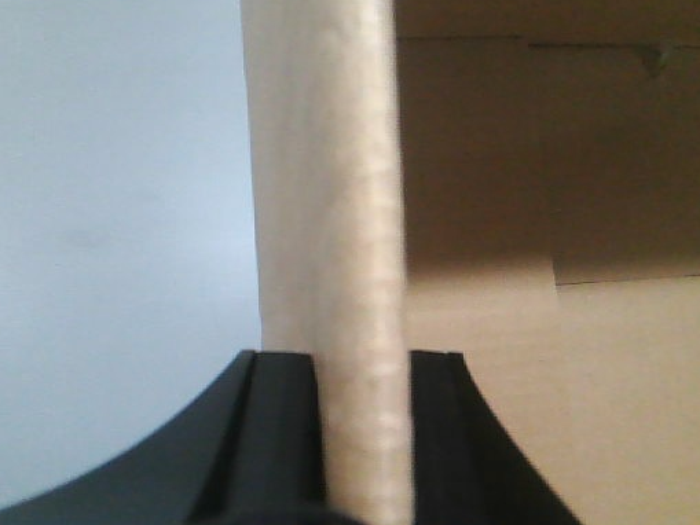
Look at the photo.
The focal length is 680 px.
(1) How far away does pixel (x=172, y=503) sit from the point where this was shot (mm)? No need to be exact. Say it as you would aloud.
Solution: Sixty-eight millimetres.
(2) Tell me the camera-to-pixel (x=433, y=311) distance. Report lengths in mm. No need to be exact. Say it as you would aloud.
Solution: Three hundred twenty-two millimetres.
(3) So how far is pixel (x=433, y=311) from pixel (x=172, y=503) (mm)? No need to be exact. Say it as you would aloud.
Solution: Two hundred sixty-one millimetres.
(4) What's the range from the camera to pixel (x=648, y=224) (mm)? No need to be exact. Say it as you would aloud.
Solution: Three hundred sixty-six millimetres.
